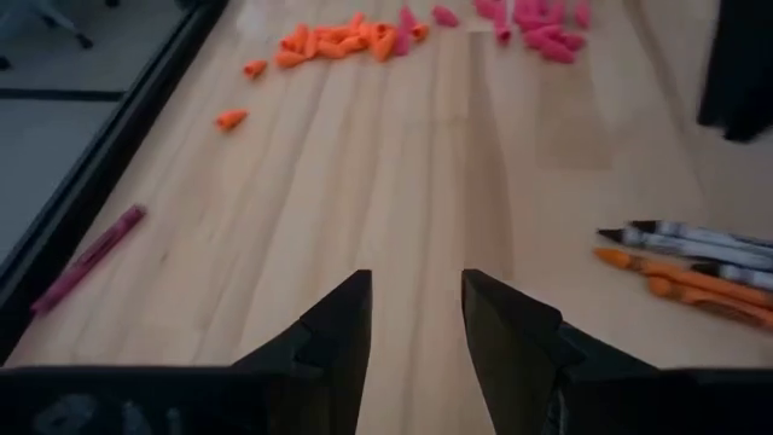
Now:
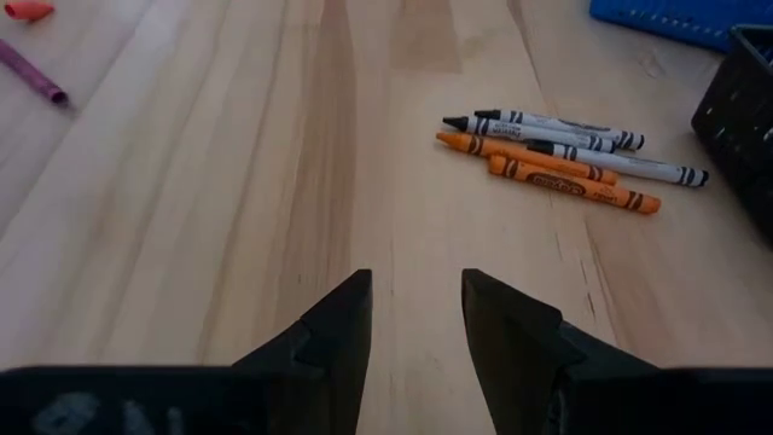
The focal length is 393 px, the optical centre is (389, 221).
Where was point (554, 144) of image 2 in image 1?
[725, 264]
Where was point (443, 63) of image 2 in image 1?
[593, 159]
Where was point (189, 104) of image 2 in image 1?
[361, 209]
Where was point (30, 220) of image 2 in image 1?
[255, 322]
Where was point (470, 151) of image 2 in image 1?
[629, 267]
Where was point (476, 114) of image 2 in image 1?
[633, 224]
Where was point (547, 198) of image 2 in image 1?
[717, 325]
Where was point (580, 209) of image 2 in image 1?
[755, 341]
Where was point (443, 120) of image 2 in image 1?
[598, 231]
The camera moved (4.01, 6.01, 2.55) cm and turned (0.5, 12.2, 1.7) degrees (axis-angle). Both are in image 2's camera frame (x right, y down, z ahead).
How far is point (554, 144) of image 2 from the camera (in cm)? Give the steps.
In image 1: (725, 264)
Lens distortion: small
Corrected for the turn = (725, 264) rotated by (-0.5, -12.2, -1.7) degrees = (602, 254)
Disparity in y = 254 − 144 = 110 px
Pixels from centre = 254 − 221 = 33 px
Depth = (focal length × move down − pixels from centre × move ahead) / disparity = (393 × 6.01 − 33 × 2.55) / 110 = (2361.93 − 84.15) / 110 = 2277.78 / 110 = 20.7 cm
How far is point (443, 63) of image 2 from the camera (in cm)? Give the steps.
In image 1: (593, 159)
Lens distortion: small
Corrected for the turn = (593, 159) rotated by (-0.5, -12.2, -1.7) degrees = (494, 163)
Disparity in y = 163 − 63 = 100 px
Pixels from centre = 163 − 221 = -58 px
Depth = (focal length × move down − pixels from centre × move ahead) / disparity = (393 × 6.01 − (-58) × 2.55) / 100 = (2361.93 − (-147.9)) / 100 = 2509.83 / 100 = 25.1 cm
